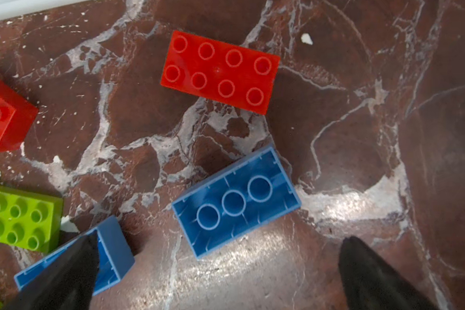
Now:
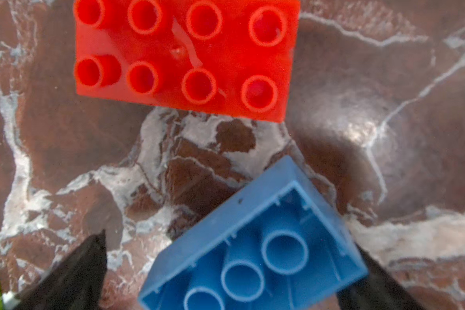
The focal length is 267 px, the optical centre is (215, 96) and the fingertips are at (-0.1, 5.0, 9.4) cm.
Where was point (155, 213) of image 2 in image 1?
[181, 170]
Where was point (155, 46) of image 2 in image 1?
[208, 66]
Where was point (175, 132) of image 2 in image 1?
[203, 120]
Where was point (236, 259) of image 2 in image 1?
[232, 189]
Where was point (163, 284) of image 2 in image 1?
[188, 196]
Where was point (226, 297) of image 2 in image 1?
[222, 212]
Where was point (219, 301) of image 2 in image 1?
[218, 214]
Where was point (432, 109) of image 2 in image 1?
[347, 128]
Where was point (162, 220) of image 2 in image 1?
[185, 175]
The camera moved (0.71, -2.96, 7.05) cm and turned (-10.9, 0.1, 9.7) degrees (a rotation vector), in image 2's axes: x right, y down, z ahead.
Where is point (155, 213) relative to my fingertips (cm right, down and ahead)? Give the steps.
Match in image 1: (181, 170)
Lens distortion: small
With the camera's turn undone = (181, 170) rotated by (10.9, -0.1, -9.7) degrees = (190, 122)
Disparity in y = 122 - 213 = -91 px
Pixels from centre = 122 - 96 = 26 px
Depth = (focal length * move down - pixels from centre * move ahead) / disparity = (267 * (-2.96) - 26 * 7.05) / (-91) = (-790.32 - 183.3) / (-91) = -973.62 / (-91) = 10.7 cm
Right of the camera ≈ -2.4 cm
Down from the camera ≈ 4.4 cm
From the fingertips = (right, down, depth) - fingertips = (-2.4, 4.4, 10.7) - (-0.1, 5.0, 9.4) = (-2.3, -0.6, 1.3) cm
If I closed now, would that point be between the fingertips? maybe
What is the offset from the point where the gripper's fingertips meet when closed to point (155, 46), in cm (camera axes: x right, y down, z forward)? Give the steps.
Match in image 1: (208, 66)
Lens distortion: small
With the camera's turn undone = (208, 66) rotated by (10.9, -0.1, -9.7) degrees = (198, 15)
Disparity in x = 198 - 155 = 43 px
Pixels from centre = 198 - 215 = -17 px
Depth = (focal length * move right - pixels from centre * move ahead) / disparity = (267 * 0.71 - (-17) * 7.05) / 43 = (189.57 - (-119.85)) / 43 = 309.42 / 43 = 7.2 cm
Right of the camera = (x - centre x) * depth / focal length = (155 - 215) * 7.2 / 267 = -1.6 cm
Down from the camera = (y - centre y) * depth / focal length = (46 - 96) * 7.2 / 267 = -1.3 cm
From the fingertips = (right, down, depth) - fingertips = (-1.6, -1.3, 7.2) - (-0.1, 5.0, 9.4) = (-1.5, -6.3, -2.2) cm
If I closed now, would that point be between the fingertips? no
